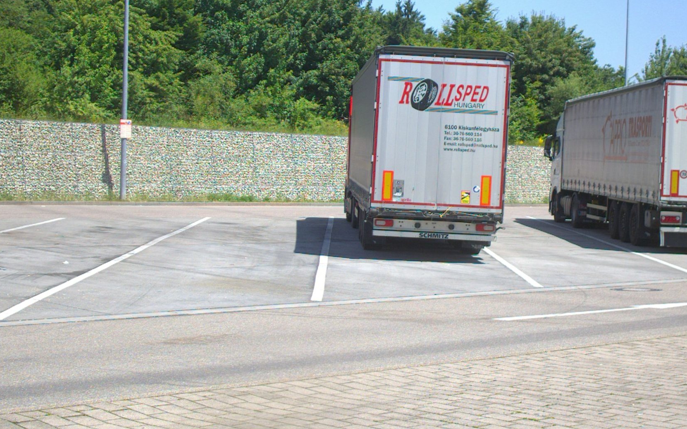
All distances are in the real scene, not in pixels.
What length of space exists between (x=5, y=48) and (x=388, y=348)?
126 ft

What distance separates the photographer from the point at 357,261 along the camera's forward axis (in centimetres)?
2585

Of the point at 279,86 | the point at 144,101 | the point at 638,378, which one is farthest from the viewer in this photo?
the point at 279,86

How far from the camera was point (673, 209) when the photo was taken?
3197 cm

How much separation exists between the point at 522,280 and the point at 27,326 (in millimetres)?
10457

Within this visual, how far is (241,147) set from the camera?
52.5 m

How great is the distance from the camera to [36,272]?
2131cm

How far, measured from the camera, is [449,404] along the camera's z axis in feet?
30.0

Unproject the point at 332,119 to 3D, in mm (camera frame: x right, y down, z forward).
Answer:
(-436, -3889, 58522)

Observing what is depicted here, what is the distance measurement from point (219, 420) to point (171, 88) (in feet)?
148

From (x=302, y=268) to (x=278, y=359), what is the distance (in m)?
11.8

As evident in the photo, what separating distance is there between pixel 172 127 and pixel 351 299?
31.7 metres

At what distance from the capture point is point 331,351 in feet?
42.2

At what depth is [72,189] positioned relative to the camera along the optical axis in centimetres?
4696

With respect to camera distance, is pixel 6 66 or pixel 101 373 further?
pixel 6 66

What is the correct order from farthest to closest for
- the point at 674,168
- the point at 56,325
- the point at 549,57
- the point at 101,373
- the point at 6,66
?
1. the point at 549,57
2. the point at 6,66
3. the point at 674,168
4. the point at 56,325
5. the point at 101,373

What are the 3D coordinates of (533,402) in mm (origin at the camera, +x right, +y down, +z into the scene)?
(1254, 1233, 9342)

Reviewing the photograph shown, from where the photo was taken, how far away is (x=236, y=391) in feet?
30.3

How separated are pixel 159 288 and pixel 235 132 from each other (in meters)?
32.8

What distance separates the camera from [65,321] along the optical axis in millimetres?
15822

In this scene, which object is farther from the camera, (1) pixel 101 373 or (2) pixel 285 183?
(2) pixel 285 183

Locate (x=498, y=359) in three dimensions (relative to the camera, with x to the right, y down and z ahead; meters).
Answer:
(1.35, 1.25, 12.36)
